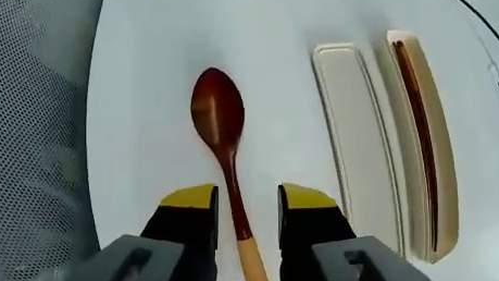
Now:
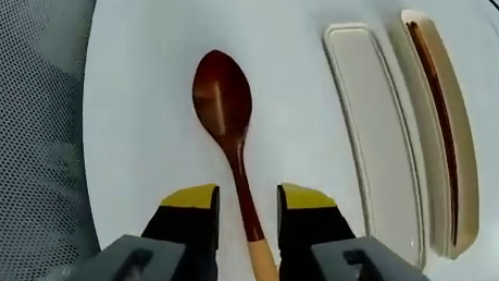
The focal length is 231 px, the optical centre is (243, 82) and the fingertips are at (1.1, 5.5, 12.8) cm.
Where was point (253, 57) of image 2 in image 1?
[247, 73]
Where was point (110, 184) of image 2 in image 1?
[111, 187]
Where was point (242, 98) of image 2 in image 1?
[235, 110]
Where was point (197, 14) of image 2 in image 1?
[195, 31]
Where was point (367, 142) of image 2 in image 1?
[350, 157]
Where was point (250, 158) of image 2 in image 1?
[241, 166]
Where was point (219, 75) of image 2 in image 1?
[214, 90]
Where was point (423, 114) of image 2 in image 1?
[404, 130]
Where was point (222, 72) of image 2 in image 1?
[217, 87]
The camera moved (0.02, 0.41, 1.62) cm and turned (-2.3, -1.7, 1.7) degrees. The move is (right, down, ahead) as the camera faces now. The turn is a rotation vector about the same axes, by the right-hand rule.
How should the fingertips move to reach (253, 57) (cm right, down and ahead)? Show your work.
Match in image 1: (247, 73)
Lens distortion: small
Without the rotation = (247, 73) rotated by (2.3, 1.7, -1.7) degrees = (253, 63)
Shift in y = 63 - 57 = 6 px, too small to triangulate
Depth by eye: about 17.9 cm
Right of the camera = (x - centre x) * depth / focal length = (253 - 243) * 17.9 / 231 = 0.8 cm
Down from the camera = (y - centre y) * depth / focal length = (57 - 82) * 17.9 / 231 = -1.9 cm
From the fingertips = (right, down, depth) - fingertips = (0.8, -1.9, 17.9) - (1.1, 5.5, 12.8) = (-0.3, -7.4, 5.1) cm
Between the fingers? no
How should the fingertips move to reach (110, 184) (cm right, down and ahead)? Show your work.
Match in image 1: (111, 187)
Lens distortion: large, but it has little effect on this depth
Without the rotation = (111, 187) rotated by (2.3, 1.7, -1.7) degrees = (125, 178)
Shift in x = 125 - 110 = 15 px
Pixels from centre = 125 - 243 = -118 px
Depth = (focal length * move right - pixels from centre * move ahead) / shift = (231 * 0.02 - (-118) * 1.62) / 15 = (4.62 - (-191.16)) / 15 = 195.78 / 15 = 13.1 cm
Right of the camera: about -9.5 cm
Down from the camera: about 7.2 cm
From the fingertips = (right, down, depth) - fingertips = (-9.5, 7.2, 13.1) - (1.1, 5.5, 12.8) = (-10.6, 1.7, 0.3) cm
Between the fingers? no
